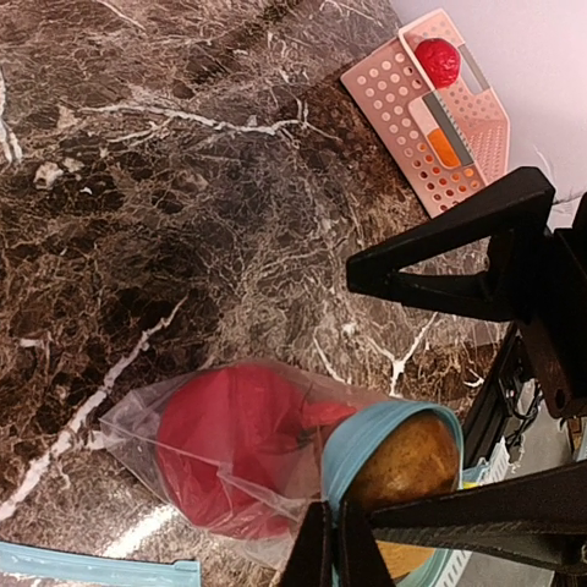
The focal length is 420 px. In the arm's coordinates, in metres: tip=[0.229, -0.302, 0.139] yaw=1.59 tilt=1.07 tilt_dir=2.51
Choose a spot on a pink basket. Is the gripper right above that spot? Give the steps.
Pink basket: at (389, 84)
Going straight down, the gripper lands at: (335, 517)
Error right in the image ≈ 0.162 m
Error up in the image ≈ 0.332 m
Image right, in the arm's axes = (cos(yaw), sin(yaw)) = (cos(1.59), sin(1.59)) = (-0.019, 1.000)
Image up, in the arm's axes = (-sin(yaw), cos(yaw)) = (-1.000, -0.019)
Move = error right × image right + error up × image up = 0.162 × (-0.019, 1.000) + 0.332 × (-1.000, -0.019) = (-0.335, 0.156) m
New position = tip + move = (0.229, -0.302) + (-0.335, 0.156) = (-0.106, -0.146) m
Length of the move = √((-0.335)² + 0.156²) = 0.370 m
Lined up (within 0.02 m)? 0.370 ≥ 0.02, so no
